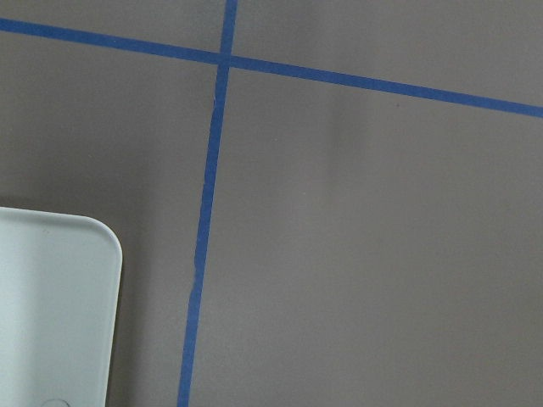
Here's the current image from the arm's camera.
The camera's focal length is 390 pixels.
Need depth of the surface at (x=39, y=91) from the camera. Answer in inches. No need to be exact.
13
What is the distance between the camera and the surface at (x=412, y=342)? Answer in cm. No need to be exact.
38
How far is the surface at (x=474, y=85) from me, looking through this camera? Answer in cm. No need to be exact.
37
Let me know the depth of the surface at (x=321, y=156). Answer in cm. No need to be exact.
36
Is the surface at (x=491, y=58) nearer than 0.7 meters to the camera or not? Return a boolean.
true
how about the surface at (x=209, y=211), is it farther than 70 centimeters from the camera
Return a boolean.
false
